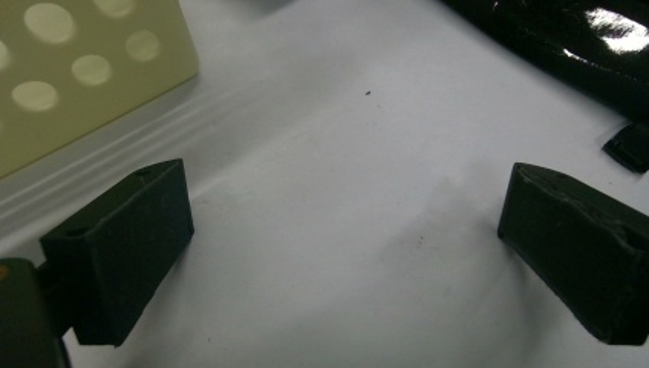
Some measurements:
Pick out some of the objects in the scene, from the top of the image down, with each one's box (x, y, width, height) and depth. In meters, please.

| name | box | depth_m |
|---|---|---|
| yellow perforated plastic box | [0, 0, 197, 178] | 0.087 |
| shiny black object | [442, 0, 207, 121] | 0.121 |

